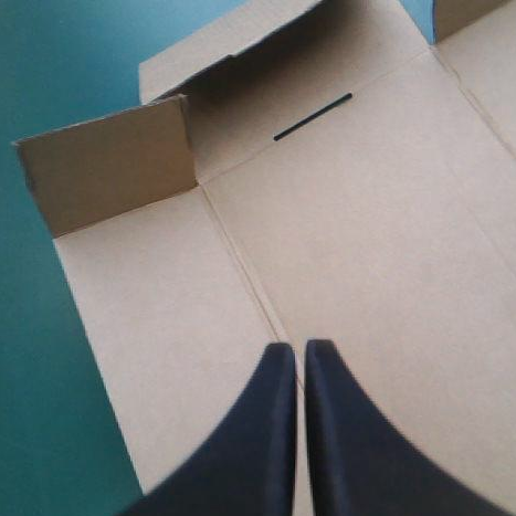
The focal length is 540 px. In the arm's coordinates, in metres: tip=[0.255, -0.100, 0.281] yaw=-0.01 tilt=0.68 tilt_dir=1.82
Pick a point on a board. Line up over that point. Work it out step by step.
Board: pixel (409, 254)
Going straight down, the gripper lands at: (373, 392)
Error right in the picture: about 0.027 m
Error up in the picture: about 0.080 m
Picture right, in the arm's axes = (cos(yaw), sin(yaw)) = (cos(-0.01), sin(-0.01)) = (1.000, -0.010)
Picture up, in the arm's axes = (-sin(yaw), cos(yaw)) = (0.010, 1.000)
Move = error right * picture right + error up * picture up = 0.027 * (1.000, -0.010) + 0.080 * (0.010, 1.000) = (0.028, 0.080) m
Target = tip + move = (0.255, -0.100) + (0.028, 0.080) = (0.283, -0.020) m
Length of the move = sqrt(0.028^2 + 0.080^2) = 0.085 m
Lined up before the move (within 0.02 m)? 0.085 >= 0.02, so no
